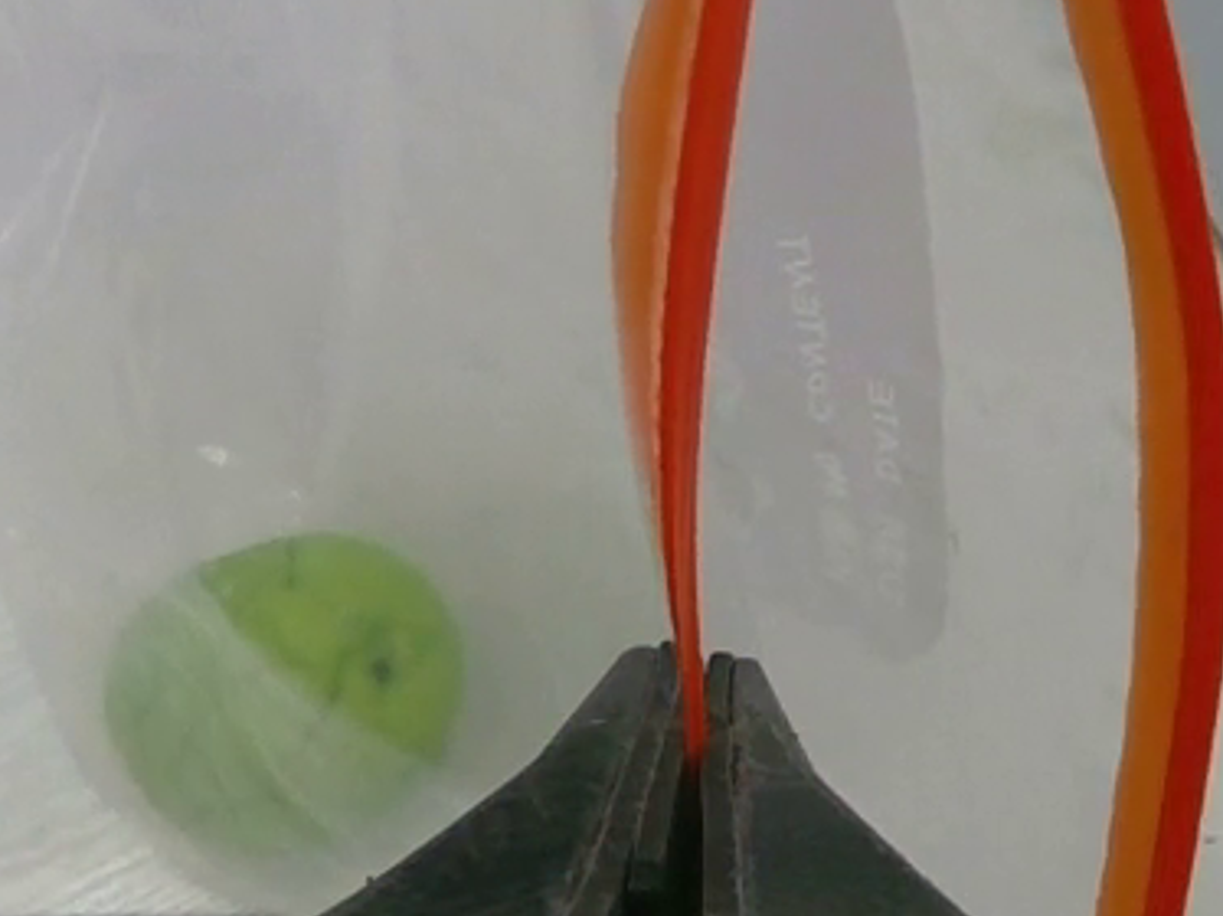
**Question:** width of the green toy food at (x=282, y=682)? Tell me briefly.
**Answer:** Somewhere near 3.1 inches.

